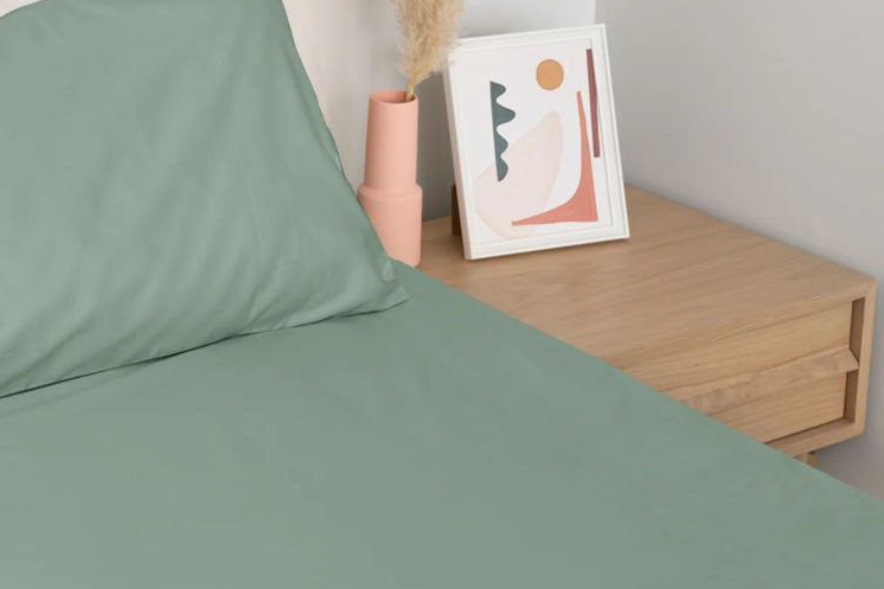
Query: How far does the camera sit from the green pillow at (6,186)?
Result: 2.36 m
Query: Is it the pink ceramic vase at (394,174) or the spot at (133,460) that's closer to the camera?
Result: the spot at (133,460)
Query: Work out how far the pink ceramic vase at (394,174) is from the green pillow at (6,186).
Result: 0.64 m
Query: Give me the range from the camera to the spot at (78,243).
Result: 2.38 m
